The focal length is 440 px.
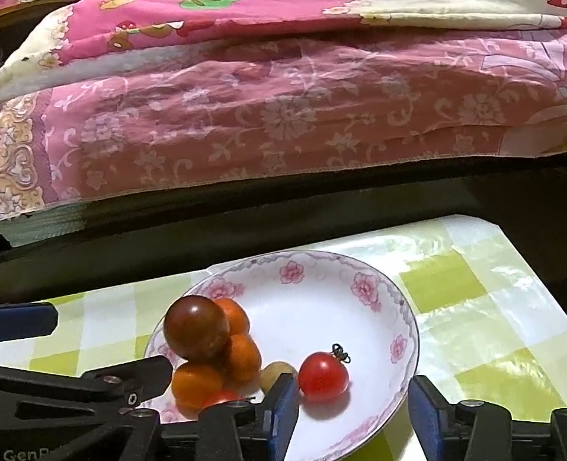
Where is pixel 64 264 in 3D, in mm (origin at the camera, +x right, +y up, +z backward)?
(-216, -27, -391)

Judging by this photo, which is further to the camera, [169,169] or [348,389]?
[169,169]

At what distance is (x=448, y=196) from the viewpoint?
363 mm

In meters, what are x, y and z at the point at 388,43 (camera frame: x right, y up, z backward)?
(0.083, 0.160, -0.341)

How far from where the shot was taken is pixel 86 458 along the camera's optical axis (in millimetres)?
71

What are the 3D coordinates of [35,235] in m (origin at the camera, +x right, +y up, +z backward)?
(-0.262, 0.001, -0.408)

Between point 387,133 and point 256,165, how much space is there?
11.1 cm

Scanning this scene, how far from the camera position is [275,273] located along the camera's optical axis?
1.102 feet

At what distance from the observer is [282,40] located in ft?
1.154

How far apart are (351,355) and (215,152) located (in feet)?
0.633

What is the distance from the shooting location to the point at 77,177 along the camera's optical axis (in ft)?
1.199

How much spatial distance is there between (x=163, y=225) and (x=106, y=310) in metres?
0.091

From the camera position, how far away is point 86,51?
36.2 cm

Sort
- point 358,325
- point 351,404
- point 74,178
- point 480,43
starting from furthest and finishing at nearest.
1. point 74,178
2. point 480,43
3. point 358,325
4. point 351,404

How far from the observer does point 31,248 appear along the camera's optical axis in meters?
0.391

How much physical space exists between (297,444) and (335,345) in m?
0.065

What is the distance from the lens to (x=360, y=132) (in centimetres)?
35.1

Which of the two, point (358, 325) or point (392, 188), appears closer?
point (358, 325)

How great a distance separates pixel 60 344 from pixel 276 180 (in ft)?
0.787

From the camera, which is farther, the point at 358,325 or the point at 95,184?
the point at 95,184

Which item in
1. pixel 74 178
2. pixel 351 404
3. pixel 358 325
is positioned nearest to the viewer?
pixel 351 404

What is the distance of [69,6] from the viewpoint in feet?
1.465

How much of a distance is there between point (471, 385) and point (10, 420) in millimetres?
246
